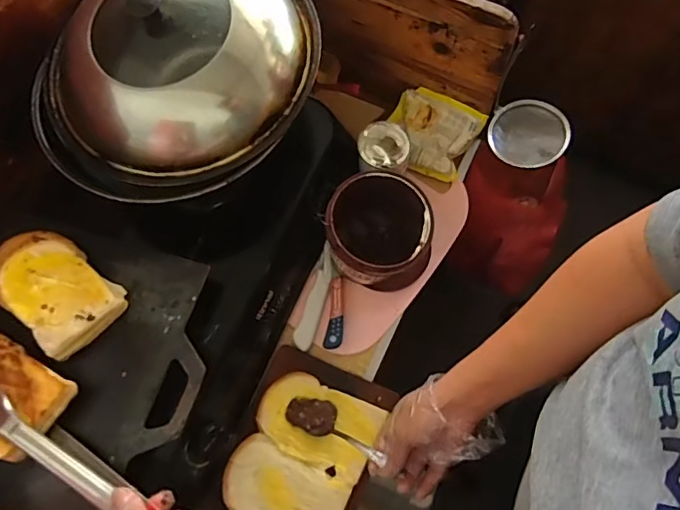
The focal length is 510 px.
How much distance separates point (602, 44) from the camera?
1.102 m

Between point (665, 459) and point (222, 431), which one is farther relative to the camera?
point (222, 431)

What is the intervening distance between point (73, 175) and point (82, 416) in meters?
0.258

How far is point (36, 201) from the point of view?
0.747 metres

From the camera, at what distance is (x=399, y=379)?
116.3 cm

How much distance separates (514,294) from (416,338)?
237 millimetres

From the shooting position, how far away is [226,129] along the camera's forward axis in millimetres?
619

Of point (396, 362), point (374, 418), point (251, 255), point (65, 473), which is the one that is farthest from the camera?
point (396, 362)

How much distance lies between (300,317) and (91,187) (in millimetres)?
317

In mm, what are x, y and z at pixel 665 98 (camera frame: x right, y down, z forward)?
(778, -373, 1150)

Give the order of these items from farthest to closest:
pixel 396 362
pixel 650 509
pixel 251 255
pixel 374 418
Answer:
1. pixel 396 362
2. pixel 251 255
3. pixel 374 418
4. pixel 650 509

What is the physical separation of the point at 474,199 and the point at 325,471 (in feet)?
1.895

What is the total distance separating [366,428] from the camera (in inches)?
25.91

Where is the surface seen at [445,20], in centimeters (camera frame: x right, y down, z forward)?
(13.3, -29.3, 62.0)

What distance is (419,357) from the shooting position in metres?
1.166

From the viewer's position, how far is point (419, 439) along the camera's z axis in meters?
0.531

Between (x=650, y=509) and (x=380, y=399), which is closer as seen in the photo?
(x=650, y=509)

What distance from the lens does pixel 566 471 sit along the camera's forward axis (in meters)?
0.370

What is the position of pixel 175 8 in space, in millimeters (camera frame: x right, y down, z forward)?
(-173, -263, 549)

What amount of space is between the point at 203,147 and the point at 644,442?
519mm

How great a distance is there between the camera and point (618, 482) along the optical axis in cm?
32.0

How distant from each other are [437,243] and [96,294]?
0.459 meters

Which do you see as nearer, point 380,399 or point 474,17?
point 474,17
